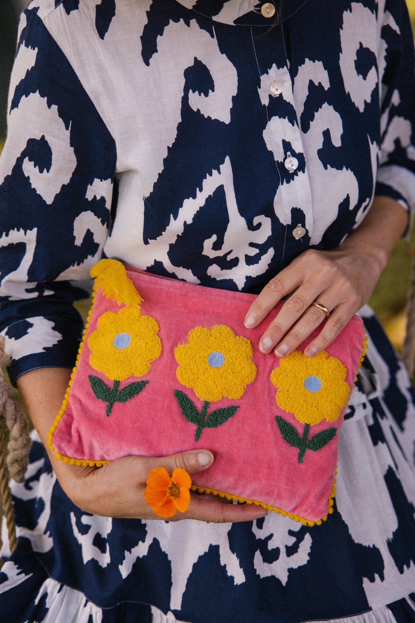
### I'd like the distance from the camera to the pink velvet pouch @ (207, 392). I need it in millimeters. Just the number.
433

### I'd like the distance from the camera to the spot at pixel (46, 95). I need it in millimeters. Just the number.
410

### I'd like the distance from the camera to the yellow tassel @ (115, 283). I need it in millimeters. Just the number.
455

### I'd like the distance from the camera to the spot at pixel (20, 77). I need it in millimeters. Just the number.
416

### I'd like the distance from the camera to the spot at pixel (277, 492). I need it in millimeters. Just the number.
424

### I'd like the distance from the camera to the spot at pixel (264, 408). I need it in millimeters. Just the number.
436

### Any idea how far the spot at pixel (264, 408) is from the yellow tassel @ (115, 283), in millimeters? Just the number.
160

